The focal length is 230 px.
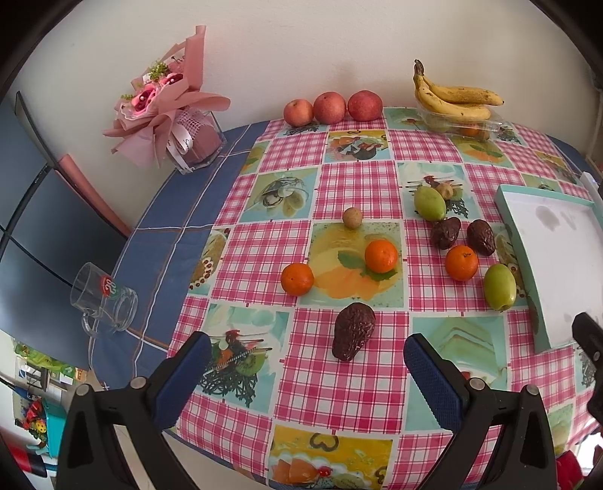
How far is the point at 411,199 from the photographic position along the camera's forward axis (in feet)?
0.955

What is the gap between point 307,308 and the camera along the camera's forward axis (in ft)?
0.824

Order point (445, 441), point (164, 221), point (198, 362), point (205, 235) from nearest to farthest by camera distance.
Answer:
point (198, 362), point (445, 441), point (205, 235), point (164, 221)

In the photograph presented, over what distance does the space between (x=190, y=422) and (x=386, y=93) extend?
72.0cm

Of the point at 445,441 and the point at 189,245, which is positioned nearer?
the point at 445,441

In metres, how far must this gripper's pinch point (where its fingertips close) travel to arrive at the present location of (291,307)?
0.128

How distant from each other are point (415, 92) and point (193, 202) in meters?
0.519

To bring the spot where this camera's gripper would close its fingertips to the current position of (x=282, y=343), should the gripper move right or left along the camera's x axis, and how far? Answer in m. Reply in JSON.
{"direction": "left", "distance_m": 0.025}

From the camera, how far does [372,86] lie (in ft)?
1.366

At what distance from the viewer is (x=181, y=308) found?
0.296 meters

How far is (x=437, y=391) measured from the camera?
0.068 meters

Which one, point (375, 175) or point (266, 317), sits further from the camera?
point (375, 175)

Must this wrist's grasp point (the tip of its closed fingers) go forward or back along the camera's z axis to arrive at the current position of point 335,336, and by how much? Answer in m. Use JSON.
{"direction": "forward", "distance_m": 0.078}

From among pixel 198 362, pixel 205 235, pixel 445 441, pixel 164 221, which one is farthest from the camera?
pixel 164 221

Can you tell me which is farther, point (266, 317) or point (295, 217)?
point (295, 217)

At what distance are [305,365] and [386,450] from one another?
4.73 inches

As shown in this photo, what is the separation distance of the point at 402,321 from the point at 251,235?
0.764 ft

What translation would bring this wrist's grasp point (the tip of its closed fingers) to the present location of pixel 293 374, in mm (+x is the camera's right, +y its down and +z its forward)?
(-11, 75, 83)

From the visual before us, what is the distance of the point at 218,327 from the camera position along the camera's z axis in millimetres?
266

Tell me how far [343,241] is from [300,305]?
0.096m

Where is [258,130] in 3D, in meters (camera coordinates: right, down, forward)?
(-0.123, -0.351, 0.525)

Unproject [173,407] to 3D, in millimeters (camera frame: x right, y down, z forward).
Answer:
(-48, 52, 63)

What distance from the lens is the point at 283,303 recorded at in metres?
0.262

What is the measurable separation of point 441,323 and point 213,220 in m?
0.370

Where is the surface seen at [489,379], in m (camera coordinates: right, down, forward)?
(0.183, 0.114, 0.155)

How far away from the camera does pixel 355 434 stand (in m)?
0.167

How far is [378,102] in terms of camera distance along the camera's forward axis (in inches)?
15.26
